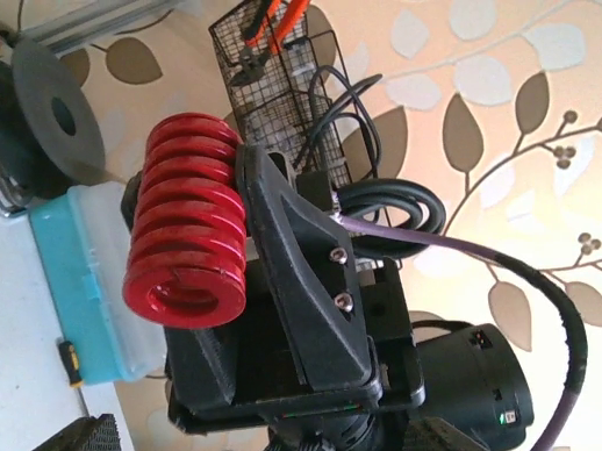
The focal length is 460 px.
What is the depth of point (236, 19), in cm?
59.7
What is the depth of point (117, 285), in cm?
58.6
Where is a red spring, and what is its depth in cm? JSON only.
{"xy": [184, 281], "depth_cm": 10.7}
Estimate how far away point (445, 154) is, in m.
0.634
